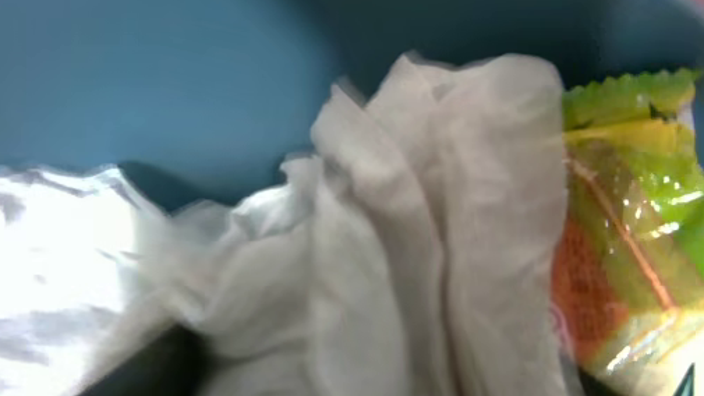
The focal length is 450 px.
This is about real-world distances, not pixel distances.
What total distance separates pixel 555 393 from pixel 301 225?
0.155ft

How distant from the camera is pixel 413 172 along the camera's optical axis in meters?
0.079

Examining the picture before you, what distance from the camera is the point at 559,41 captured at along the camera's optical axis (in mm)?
86

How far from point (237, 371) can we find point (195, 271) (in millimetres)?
19

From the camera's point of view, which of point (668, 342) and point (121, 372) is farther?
point (668, 342)

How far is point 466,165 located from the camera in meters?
0.077

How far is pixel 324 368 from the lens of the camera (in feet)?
0.229

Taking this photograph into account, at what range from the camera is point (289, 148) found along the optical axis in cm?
9.7

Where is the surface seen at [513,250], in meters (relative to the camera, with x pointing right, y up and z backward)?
(0.026, -0.008, -0.073)

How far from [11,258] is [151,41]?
48mm

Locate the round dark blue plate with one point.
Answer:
(102, 55)

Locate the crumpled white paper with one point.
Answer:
(379, 250)

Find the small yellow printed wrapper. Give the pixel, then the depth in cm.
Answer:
(630, 236), 8.7 cm

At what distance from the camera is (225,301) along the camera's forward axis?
0.076m

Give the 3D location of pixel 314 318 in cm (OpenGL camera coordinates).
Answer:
(-0.6, -1.9, -7.2)

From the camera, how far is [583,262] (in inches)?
3.53

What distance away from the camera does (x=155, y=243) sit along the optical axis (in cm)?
8.6
